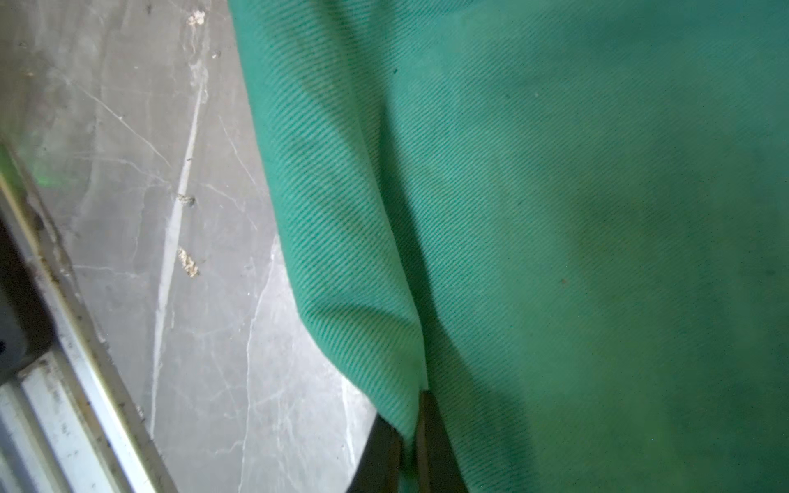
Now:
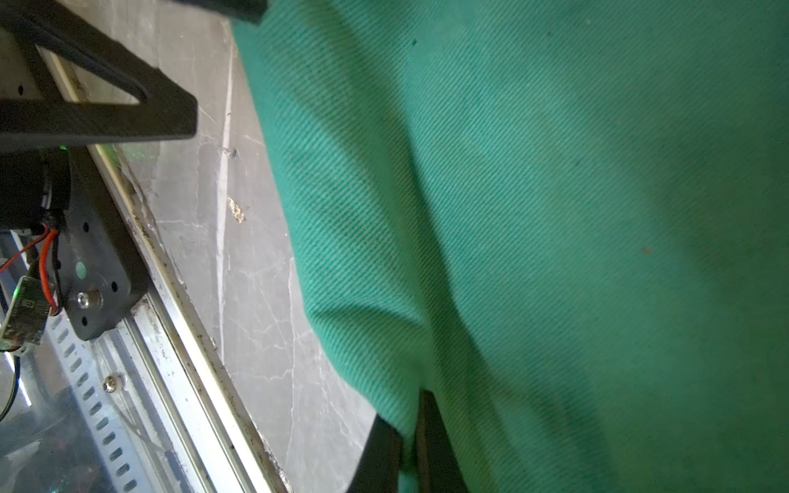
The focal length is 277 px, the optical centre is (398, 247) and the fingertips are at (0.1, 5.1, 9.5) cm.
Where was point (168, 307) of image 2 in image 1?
[78, 369]
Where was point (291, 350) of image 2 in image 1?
[244, 419]
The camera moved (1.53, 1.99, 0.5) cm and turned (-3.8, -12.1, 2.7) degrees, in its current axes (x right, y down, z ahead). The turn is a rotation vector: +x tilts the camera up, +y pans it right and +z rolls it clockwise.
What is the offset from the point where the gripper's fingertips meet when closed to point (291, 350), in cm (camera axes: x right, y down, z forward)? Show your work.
Same point in image 1: (244, 419)
Lens distortion: small, but non-square pixels can throw off triangulation
Depth by eye ≈ 14.4 cm
Right of the camera ≈ -5.6 cm
Down from the camera ≈ 5.0 cm
Offset = (right, down, depth) - fingertips = (-5.6, 5.0, 14.4) - (0.1, 5.1, 9.5) = (-5.7, -0.1, 4.9) cm
Is that point where the fingertips would close? no
